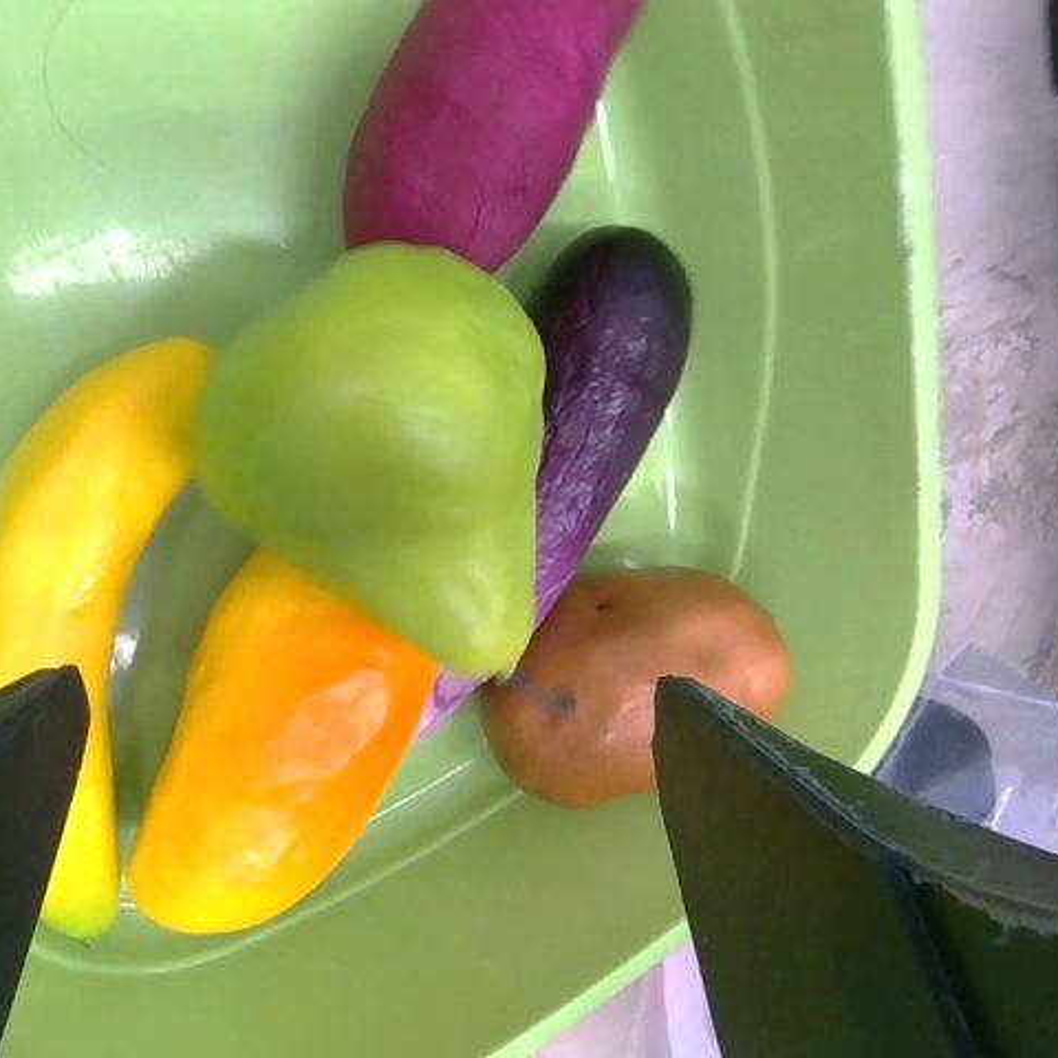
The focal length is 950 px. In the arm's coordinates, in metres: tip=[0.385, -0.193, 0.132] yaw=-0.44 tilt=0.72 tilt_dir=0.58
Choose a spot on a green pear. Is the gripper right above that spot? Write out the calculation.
Green pear: pixel (371, 402)
Where the gripper would land: (202, 531)
Gap right in the picture ≈ 0.013 m
Gap up in the picture ≈ 0.040 m
Picture right, in the arm's axes = (cos(yaw), sin(yaw)) = (cos(-0.44), sin(-0.44)) = (0.905, -0.426)
Picture up, in the arm's axes = (-sin(yaw), cos(yaw)) = (0.426, 0.905)
Move = gap right * picture right + gap up * picture up = 0.013 * (0.905, -0.426) + 0.040 * (0.426, 0.905) = (0.029, 0.031) m
New position = tip + move = (0.385, -0.193) + (0.029, 0.031) = (0.414, -0.162) m
Distance to move = sqrt(0.029^2 + 0.031^2) = 0.042 m
Lined up (within 0.02 m)? 0.042 >= 0.02, so no
